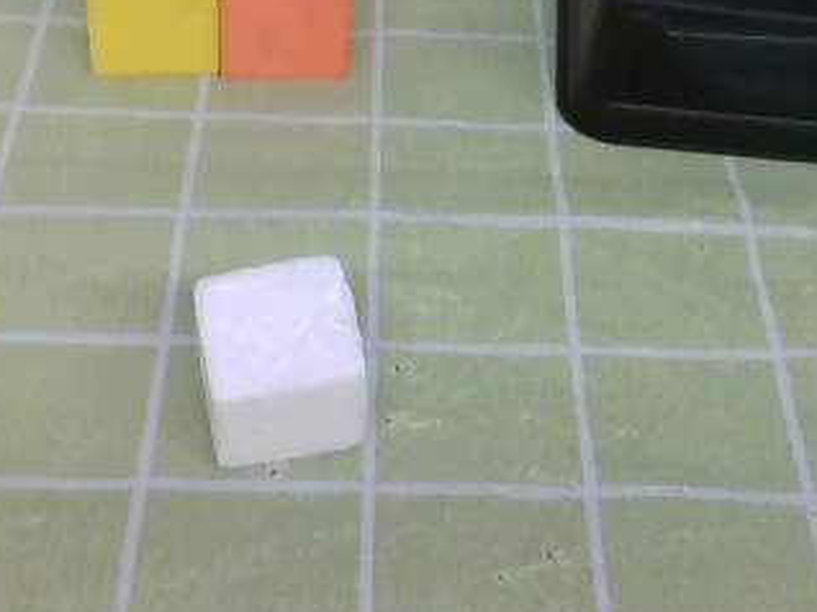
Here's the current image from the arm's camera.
Q: what sideways direction should the white cube at pixel <283, 361> move in to be centred in the image horizontally?
A: Right
Q: Would the white cube at pixel <283, 361> be too wide for fingers opened to 7 cm? True or false?
A: False
